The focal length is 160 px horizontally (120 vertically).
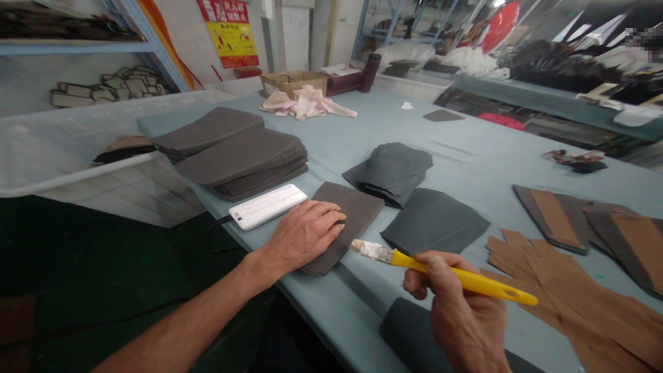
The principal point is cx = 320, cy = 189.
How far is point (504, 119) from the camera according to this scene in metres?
1.463

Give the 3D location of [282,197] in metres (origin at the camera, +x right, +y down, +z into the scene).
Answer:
(-0.079, 0.023, 0.342)

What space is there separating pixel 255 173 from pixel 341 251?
0.775ft

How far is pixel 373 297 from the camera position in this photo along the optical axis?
25.7 centimetres

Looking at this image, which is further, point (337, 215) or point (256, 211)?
point (256, 211)

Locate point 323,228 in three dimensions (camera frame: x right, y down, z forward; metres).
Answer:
(0.003, 0.073, 0.230)

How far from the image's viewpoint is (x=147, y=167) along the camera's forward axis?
27.19 inches

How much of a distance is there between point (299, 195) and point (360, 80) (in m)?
1.042

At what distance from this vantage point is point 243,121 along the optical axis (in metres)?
0.387

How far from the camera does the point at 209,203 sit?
0.363 metres

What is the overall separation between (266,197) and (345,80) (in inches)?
39.66

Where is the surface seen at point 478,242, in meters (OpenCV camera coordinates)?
(0.323, 0.146, 0.338)

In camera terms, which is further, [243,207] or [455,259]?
[243,207]

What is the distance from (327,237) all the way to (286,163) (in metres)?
0.225

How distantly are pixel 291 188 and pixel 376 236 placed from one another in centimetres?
22.2

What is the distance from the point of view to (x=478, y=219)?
1.219ft

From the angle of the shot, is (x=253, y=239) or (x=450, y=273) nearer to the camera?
(x=450, y=273)

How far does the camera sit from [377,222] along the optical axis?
34.8 centimetres

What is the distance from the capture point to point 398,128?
66.9 cm

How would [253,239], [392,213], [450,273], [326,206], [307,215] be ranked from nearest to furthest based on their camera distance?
[450,273] → [307,215] → [326,206] → [253,239] → [392,213]

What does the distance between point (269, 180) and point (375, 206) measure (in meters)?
0.238

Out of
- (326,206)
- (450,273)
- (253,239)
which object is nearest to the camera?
(450,273)

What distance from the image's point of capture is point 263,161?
12.03 inches
